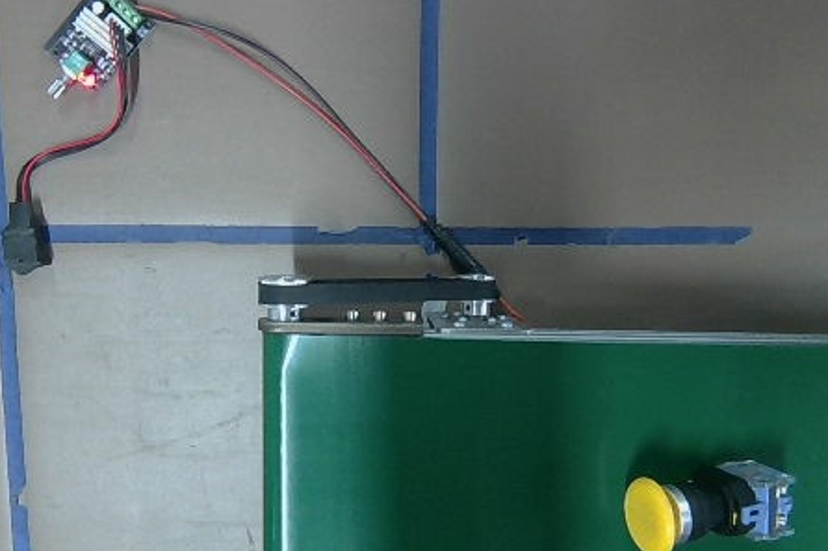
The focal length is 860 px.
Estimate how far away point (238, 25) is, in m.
0.463
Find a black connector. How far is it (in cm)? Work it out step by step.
Position in the image: (26, 234)
Edges: (26, 203), (26, 273)
Span in the image = 273 - 203 = 70 px
Real span ≈ 3.8 cm
Distance from the camera = focal length · real span / span in the image = 860 · 3.8 / 70 = 46.7 cm
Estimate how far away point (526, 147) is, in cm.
48.0
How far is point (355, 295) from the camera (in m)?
0.428
